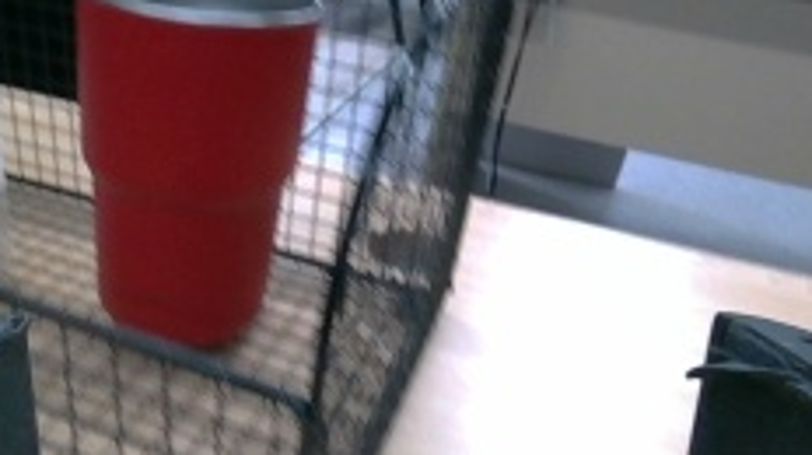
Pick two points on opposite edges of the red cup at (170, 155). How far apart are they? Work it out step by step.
Actual size: about 7.5 cm
Edge pixels: (85, 155), (295, 155)
Size in pixels = 295 - 85 = 210 px
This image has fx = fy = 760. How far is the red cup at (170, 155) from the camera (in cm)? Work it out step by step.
Depth = focal length * actual size / size in pixels = 760 * 7.5 / 210 = 27.1 cm
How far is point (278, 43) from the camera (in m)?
0.243
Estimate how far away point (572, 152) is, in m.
2.079
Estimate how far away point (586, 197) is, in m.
2.038
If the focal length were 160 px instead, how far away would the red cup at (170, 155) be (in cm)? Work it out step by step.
Depth = focal length * actual size / size in pixels = 160 * 7.5 / 210 = 5.7 cm
